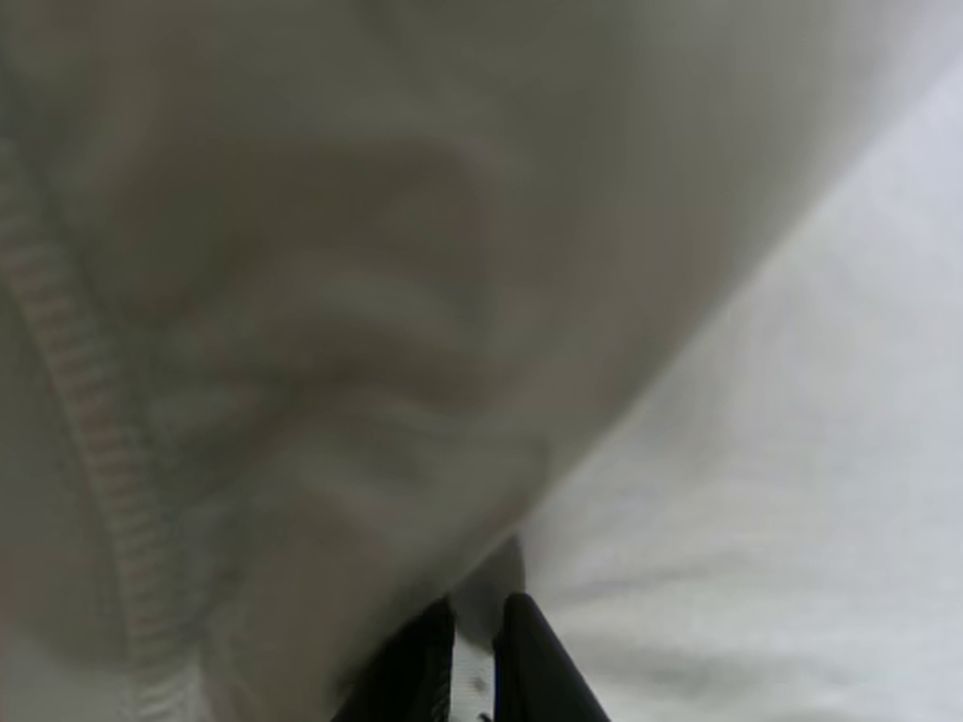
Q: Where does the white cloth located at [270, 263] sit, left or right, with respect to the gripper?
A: left
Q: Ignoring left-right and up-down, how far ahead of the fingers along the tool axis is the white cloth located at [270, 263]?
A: 0.009 metres
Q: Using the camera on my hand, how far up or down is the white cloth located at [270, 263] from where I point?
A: 0.049 metres up
